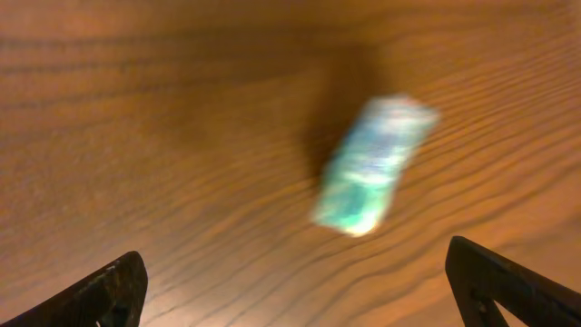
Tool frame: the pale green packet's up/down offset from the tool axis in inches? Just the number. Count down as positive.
-0.6
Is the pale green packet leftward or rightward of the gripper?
right
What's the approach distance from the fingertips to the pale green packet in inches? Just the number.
4.4
